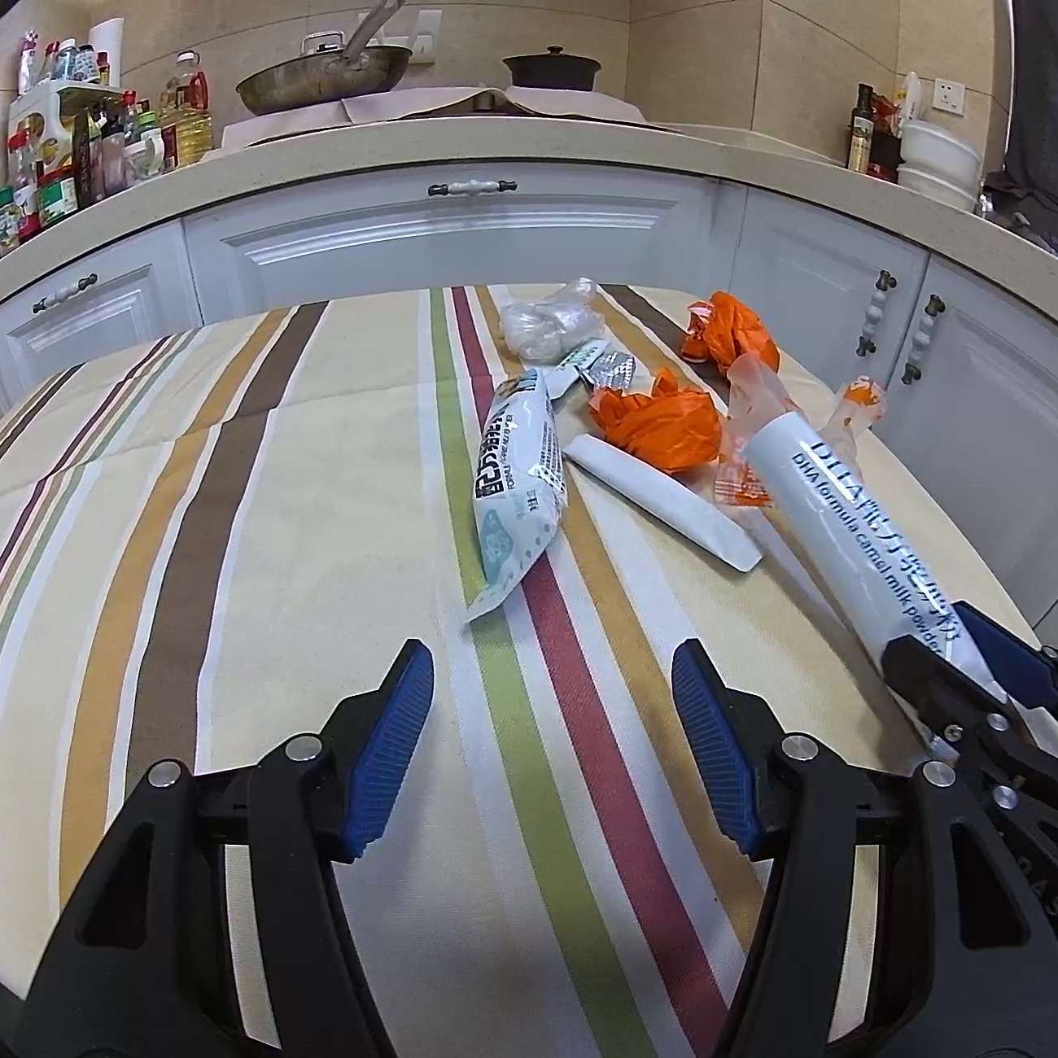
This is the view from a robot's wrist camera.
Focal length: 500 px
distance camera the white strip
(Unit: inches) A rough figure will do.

8

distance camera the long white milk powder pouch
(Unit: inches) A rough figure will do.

6

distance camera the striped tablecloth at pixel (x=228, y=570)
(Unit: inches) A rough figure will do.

7

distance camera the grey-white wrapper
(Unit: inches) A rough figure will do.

7

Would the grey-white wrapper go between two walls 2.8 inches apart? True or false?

True

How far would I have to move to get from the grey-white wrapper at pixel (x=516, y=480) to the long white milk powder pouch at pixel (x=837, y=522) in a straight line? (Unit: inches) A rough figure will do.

4

